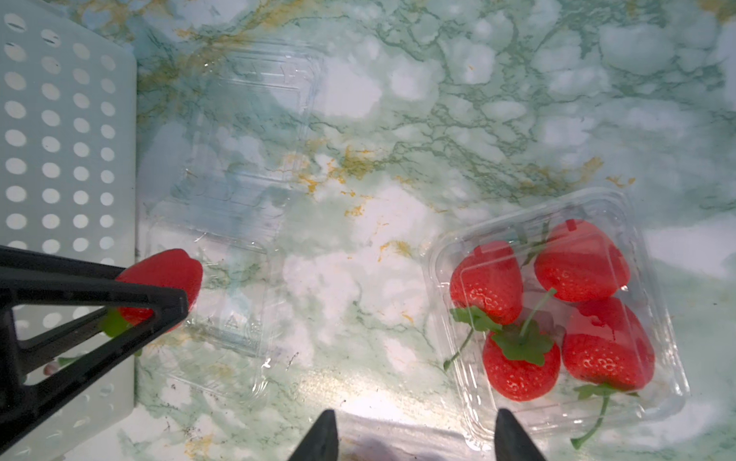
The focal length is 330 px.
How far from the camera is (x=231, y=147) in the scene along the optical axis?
25.2 cm

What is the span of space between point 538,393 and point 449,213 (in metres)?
0.102

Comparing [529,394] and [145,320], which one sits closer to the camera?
[529,394]

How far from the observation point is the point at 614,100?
0.165 m

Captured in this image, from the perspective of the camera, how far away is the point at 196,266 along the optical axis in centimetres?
21.3

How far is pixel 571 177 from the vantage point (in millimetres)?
173

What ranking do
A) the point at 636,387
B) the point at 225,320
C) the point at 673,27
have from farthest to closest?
the point at 225,320
the point at 673,27
the point at 636,387

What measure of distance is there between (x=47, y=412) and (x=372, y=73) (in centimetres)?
21.9

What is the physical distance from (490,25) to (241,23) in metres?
0.172

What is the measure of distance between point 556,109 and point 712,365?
0.153 metres

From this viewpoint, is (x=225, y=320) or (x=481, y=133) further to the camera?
(x=225, y=320)

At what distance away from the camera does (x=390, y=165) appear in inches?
8.19

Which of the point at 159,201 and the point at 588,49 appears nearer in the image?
the point at 588,49

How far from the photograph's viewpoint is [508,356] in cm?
15.1

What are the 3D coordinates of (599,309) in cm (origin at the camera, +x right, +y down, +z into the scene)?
(11.5, 3.6, 14.8)

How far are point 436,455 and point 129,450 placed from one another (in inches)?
10.57

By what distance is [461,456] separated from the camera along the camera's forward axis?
19.4cm

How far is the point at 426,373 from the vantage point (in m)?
0.202

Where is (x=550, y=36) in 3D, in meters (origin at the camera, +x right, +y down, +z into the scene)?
(0.103, -0.101, 0.176)

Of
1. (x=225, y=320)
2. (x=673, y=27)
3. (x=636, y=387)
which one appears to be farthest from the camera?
(x=225, y=320)

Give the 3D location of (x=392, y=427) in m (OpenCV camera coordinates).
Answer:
(0.017, 0.120, 0.210)

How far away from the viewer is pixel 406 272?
0.206 metres

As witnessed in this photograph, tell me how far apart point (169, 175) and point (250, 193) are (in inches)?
3.00
